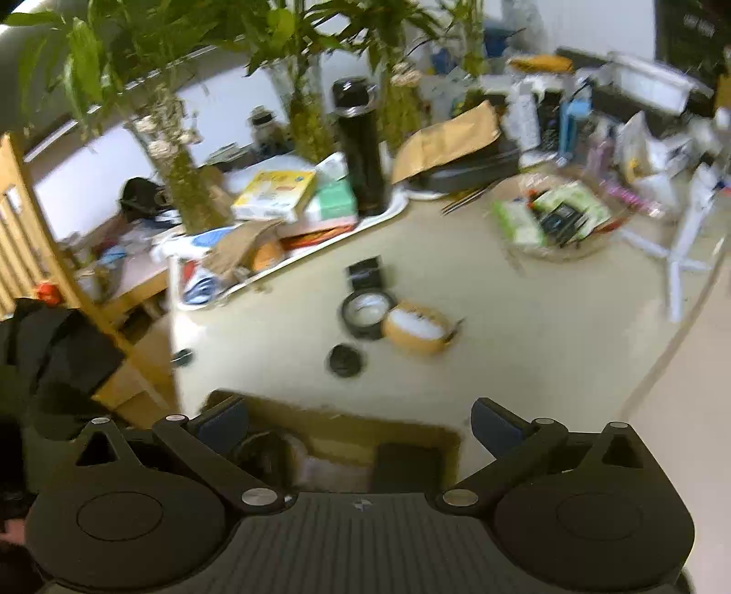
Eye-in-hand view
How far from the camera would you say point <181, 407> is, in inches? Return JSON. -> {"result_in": 15.6}
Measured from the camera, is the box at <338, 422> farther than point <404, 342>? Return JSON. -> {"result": false}
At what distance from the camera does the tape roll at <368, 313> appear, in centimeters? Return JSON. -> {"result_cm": 42.9}
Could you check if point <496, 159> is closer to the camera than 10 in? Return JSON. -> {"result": false}
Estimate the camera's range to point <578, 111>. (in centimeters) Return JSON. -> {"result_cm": 52.4}
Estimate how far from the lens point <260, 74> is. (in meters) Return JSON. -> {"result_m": 0.855}
